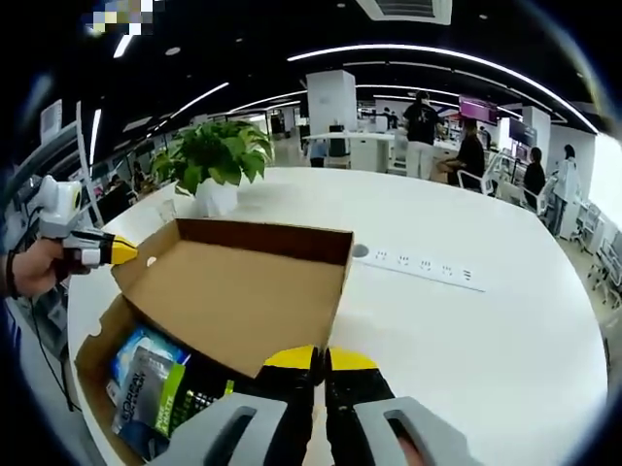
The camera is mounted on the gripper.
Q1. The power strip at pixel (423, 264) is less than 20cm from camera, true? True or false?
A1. false

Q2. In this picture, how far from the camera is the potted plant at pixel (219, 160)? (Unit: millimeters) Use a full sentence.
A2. The range from the camera to the potted plant at pixel (219, 160) is 443mm.

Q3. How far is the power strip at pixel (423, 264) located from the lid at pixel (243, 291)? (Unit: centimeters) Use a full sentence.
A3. The segment joining the power strip at pixel (423, 264) and the lid at pixel (243, 291) has a length of 29.7cm.

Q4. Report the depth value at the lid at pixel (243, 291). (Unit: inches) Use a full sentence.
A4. From where the picture was taken, the lid at pixel (243, 291) is about 7.6in away.

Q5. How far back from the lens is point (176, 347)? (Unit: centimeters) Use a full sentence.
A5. Point (176, 347) appears at a camera distance of 15.6cm.

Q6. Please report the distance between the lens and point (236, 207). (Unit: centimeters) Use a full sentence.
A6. The camera sees point (236, 207) at a depth of 61.4cm.

